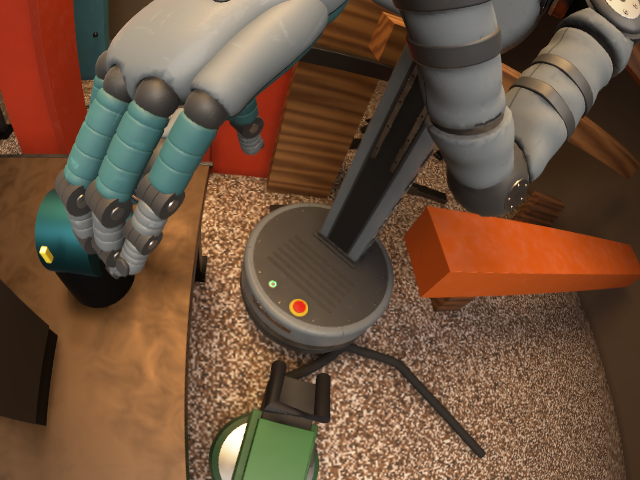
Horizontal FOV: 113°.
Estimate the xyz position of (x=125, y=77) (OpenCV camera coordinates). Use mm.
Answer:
(-68, -57, 88)

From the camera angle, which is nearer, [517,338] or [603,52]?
[603,52]

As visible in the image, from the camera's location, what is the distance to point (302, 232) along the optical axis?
940 mm

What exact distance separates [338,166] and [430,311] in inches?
26.03

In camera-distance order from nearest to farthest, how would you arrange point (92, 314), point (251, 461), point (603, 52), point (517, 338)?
point (603, 52) → point (92, 314) → point (251, 461) → point (517, 338)

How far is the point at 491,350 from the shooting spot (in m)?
1.14

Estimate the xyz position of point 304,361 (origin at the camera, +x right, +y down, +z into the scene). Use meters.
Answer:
(-0.047, 0.370, 0.937)

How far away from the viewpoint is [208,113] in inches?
3.57

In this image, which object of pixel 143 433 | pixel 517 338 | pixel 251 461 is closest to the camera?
pixel 143 433

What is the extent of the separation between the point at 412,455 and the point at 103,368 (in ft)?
2.94

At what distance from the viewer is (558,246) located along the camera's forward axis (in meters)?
0.79

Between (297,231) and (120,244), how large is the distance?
2.683ft

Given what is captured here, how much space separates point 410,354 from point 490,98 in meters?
1.02

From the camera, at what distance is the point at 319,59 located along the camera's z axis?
79.2 cm

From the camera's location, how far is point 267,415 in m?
0.61

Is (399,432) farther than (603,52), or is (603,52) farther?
(399,432)

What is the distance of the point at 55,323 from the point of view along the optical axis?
1.367 feet

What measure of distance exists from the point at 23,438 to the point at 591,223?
246.2 centimetres

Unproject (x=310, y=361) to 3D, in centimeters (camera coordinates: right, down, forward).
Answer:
(-2.9, 37.2, 94.2)

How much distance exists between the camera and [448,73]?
0.17m

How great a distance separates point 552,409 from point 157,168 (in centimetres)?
163.0

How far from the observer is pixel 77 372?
389 mm

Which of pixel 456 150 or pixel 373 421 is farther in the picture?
pixel 373 421
